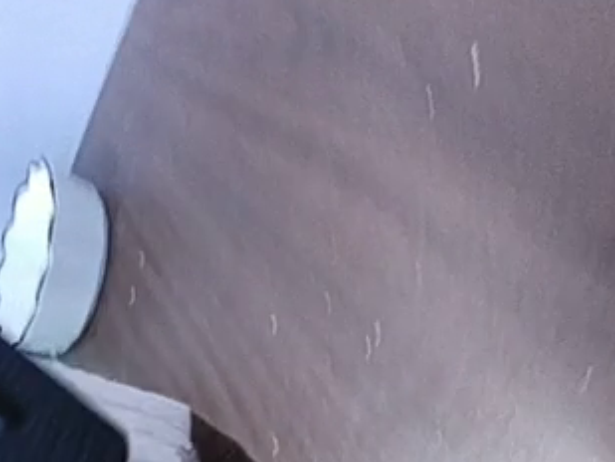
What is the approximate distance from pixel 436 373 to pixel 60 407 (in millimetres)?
138

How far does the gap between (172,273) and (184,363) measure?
52mm

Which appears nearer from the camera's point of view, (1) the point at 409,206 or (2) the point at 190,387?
(1) the point at 409,206

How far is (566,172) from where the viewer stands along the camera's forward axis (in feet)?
0.614

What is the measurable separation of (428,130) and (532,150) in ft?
0.145

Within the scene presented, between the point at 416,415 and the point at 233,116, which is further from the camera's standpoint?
the point at 233,116

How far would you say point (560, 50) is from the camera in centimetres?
19.8

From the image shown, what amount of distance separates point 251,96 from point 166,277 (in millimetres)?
104

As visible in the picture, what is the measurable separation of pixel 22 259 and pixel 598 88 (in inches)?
15.59

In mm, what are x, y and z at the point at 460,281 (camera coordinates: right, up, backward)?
(48, -15, -206)

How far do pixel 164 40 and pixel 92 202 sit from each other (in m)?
0.118

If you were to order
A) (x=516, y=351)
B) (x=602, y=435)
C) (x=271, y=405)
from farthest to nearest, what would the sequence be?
(x=271, y=405), (x=516, y=351), (x=602, y=435)

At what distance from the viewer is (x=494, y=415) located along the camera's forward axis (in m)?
0.183

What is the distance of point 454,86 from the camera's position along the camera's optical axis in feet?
0.748

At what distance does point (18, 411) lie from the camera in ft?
0.277

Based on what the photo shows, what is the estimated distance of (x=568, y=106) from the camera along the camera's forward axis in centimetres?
19.2

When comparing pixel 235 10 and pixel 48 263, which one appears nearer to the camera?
pixel 235 10

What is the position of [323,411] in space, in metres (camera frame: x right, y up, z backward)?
(0.006, -0.063, -0.234)

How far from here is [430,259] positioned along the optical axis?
0.218m

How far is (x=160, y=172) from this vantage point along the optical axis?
38.3 centimetres

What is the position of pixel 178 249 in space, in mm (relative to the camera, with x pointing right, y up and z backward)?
(-66, -9, -342)

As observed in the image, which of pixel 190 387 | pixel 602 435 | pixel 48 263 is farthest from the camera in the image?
pixel 48 263

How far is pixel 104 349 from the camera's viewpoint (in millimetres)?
379
